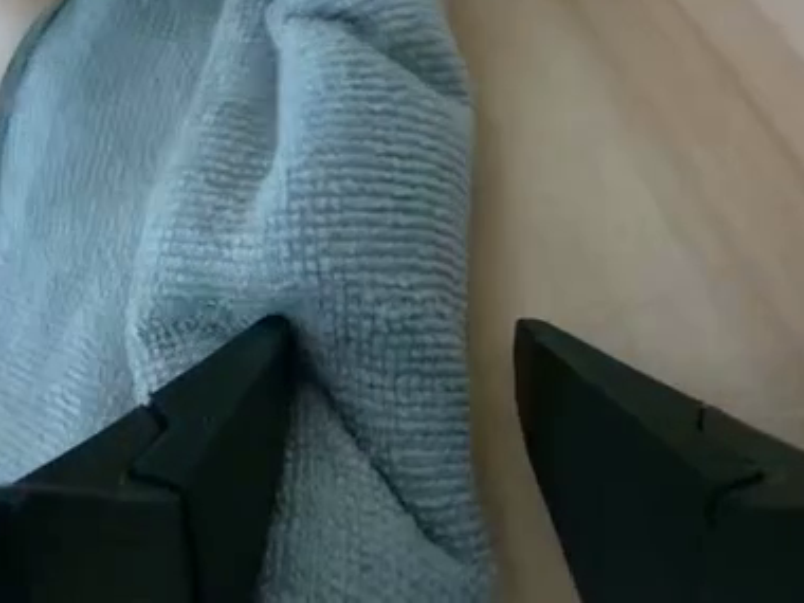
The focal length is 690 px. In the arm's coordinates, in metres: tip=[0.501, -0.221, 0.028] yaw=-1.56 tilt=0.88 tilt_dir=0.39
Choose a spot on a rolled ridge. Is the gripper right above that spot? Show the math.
Rolled ridge: at (367, 159)
Where the gripper would land: (403, 347)
Error right in the picture: about 0.000 m
Error up in the picture: about 0.026 m
Picture right, in the arm's axes = (cos(yaw), sin(yaw)) = (cos(-1.56), sin(-1.56)) = (0.011, -1.000)
Picture up, in the arm's axes = (-sin(yaw), cos(yaw)) = (1.000, 0.011)
Move = error right * picture right + error up * picture up = 0.000 * (0.011, -1.000) + 0.026 * (1.000, 0.011) = (0.026, 0.000) m
Target = tip + move = (0.501, -0.221) + (0.026, 0.000) = (0.527, -0.221) m
Distance to move = sqrt(0.026^2 + 0.000^2) = 0.026 m
Lined up (within 0.02 m)? 0.026 >= 0.02, so no
